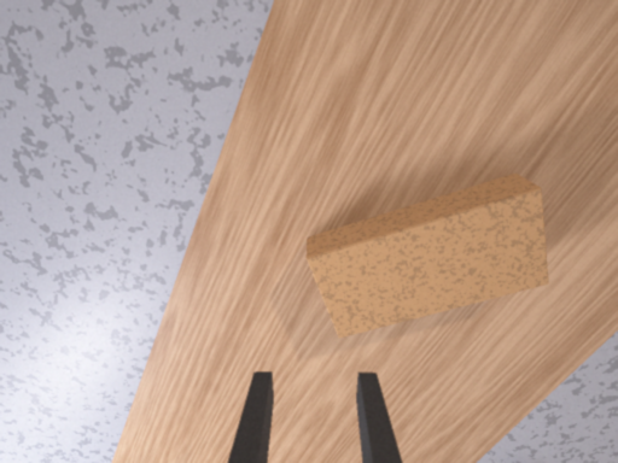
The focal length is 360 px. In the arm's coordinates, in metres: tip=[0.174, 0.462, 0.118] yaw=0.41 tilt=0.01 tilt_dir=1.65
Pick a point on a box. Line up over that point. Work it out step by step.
Box: pixel (432, 256)
Spot straight below the gripper: (314, 228)
Offset right in the picture ≈ 0.061 m
Offset up in the picture ≈ -0.005 m
Picture right, in the arm's axes = (cos(yaw), sin(yaw)) = (cos(0.41), sin(0.41)) = (0.917, 0.399)
Picture up, in the arm's axes = (-sin(yaw), cos(yaw)) = (-0.399, 0.917)
Move = offset right · picture right + offset up · picture up = 0.061 · (0.917, 0.399) + (-0.005) · (-0.399, 0.917) = (0.058, 0.020) m
Target = tip + move = (0.174, 0.462) + (0.058, 0.020) = (0.232, 0.482) m
Distance to move = √(0.058² + 0.020²) = 0.061 m
Already lined up (within 0.02 m)? 0.061 ≥ 0.02, so no
